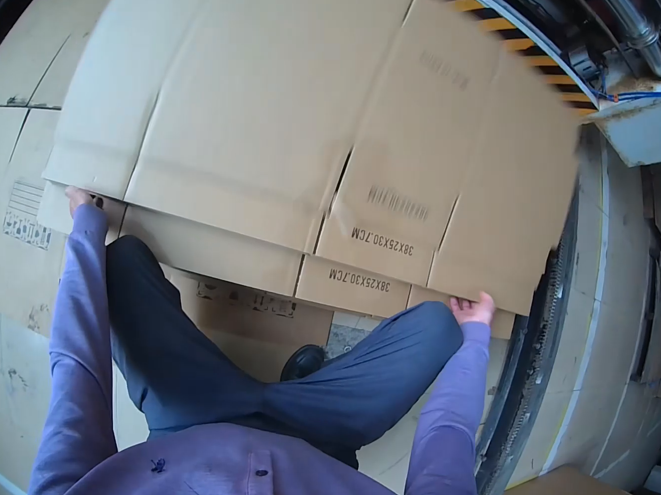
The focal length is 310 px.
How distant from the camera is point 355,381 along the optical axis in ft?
1.493

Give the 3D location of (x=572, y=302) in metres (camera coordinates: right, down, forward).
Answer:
(1.090, 0.233, 1.044)

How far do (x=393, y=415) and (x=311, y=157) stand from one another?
474 mm

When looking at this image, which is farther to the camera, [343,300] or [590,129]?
[590,129]

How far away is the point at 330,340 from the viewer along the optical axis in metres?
0.764

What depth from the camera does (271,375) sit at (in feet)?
2.313

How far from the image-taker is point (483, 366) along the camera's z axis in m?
0.443

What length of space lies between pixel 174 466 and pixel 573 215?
127.3 cm

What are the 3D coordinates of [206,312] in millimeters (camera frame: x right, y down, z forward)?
(-300, 150, 676)

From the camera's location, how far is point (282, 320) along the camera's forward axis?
0.726 m

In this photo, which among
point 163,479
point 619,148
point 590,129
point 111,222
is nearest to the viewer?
point 163,479

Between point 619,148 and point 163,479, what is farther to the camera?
point 619,148

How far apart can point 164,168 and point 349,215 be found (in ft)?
1.164

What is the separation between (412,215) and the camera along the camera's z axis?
0.592 meters

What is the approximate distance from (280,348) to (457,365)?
0.432 meters

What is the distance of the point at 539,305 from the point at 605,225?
908 millimetres

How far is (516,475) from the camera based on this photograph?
975 millimetres

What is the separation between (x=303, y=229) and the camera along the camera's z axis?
21.58 inches

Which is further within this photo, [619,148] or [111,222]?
[619,148]

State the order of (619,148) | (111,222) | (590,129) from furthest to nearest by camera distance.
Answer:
(590,129)
(619,148)
(111,222)

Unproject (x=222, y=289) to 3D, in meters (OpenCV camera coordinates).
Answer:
(-0.256, 0.094, 0.683)

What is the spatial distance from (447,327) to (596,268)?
51.67 inches

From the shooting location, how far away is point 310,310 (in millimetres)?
742
